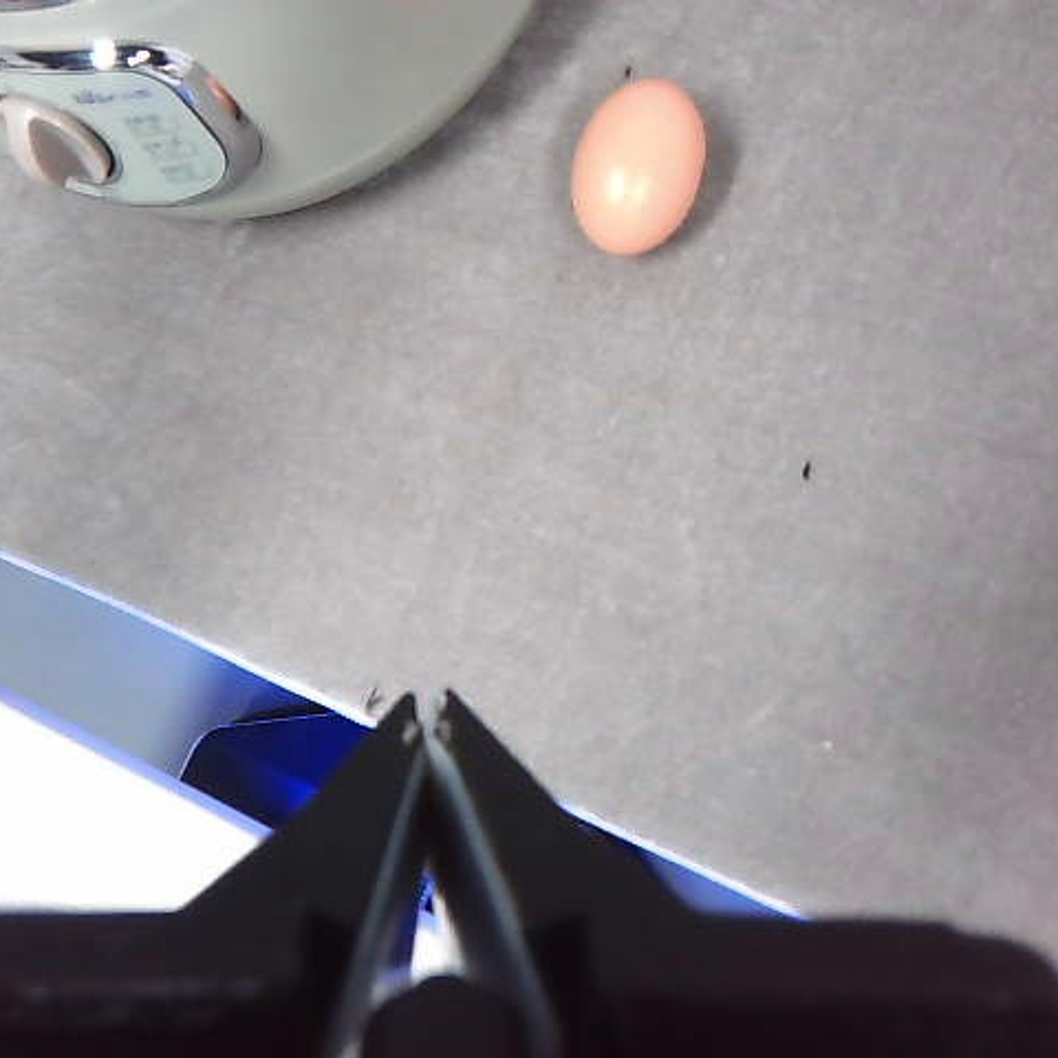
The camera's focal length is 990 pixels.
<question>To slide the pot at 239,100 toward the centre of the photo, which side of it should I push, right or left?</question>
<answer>left</answer>
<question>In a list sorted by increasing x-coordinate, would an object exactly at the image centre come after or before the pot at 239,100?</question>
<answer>after</answer>
